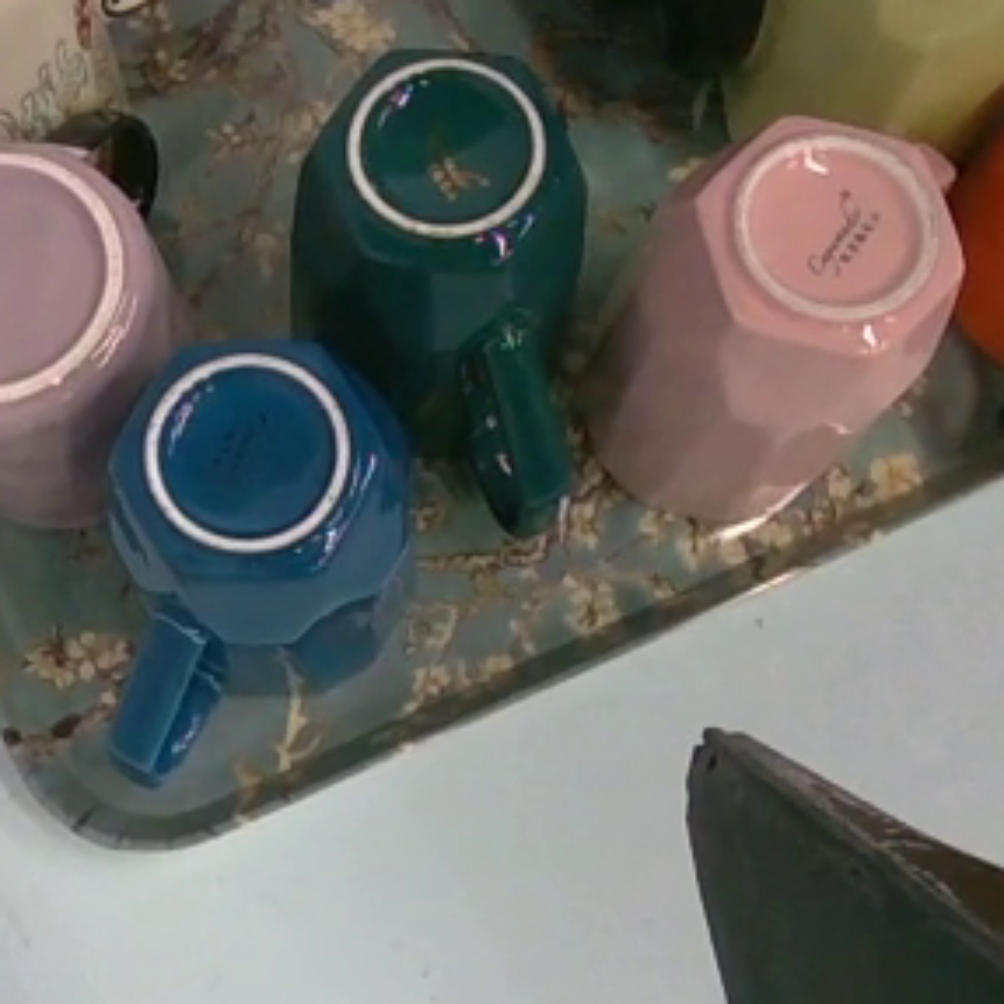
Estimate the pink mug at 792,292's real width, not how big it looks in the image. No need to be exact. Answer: 7cm
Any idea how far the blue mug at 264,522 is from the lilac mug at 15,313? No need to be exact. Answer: 10cm
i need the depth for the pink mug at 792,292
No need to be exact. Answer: 31cm
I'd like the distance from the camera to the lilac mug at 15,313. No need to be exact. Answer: 35cm
